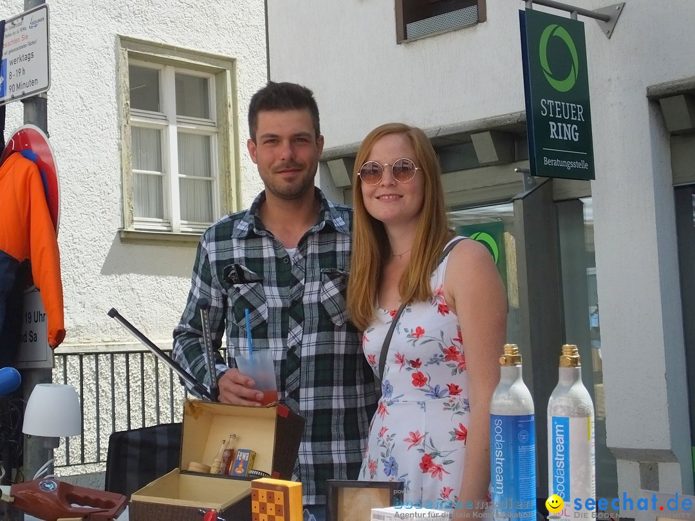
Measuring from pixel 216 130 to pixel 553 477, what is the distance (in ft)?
31.8

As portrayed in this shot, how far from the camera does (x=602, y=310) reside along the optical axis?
21.7 ft

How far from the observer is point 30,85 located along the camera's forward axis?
500 cm

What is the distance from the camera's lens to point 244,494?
6.37 feet

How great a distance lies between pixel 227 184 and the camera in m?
10.9

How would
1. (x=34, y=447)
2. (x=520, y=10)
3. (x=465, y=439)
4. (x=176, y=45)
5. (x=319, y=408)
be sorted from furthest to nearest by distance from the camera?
(x=176, y=45), (x=520, y=10), (x=34, y=447), (x=319, y=408), (x=465, y=439)

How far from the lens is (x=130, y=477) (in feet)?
11.1

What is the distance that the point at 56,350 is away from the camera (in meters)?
9.15

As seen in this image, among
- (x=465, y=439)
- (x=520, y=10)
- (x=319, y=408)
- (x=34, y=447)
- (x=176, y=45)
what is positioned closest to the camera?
(x=465, y=439)

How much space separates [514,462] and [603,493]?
5.61m

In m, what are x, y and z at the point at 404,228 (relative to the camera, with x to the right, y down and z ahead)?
(0.15, -0.08, 2.46)

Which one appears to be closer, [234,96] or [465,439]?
[465,439]

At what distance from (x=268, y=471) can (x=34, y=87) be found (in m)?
3.43

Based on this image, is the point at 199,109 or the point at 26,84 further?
the point at 199,109

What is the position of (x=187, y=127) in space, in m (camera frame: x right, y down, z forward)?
(-1.79, -1.49, 10.70)

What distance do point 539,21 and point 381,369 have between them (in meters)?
4.29

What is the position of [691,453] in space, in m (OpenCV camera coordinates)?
(2.30, 1.29, 6.37)

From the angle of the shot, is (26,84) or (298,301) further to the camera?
(26,84)

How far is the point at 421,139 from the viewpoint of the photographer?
2.44 metres

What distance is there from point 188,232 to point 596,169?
202 inches

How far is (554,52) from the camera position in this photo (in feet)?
20.6

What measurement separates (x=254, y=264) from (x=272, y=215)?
0.18m

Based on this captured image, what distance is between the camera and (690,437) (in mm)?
6387
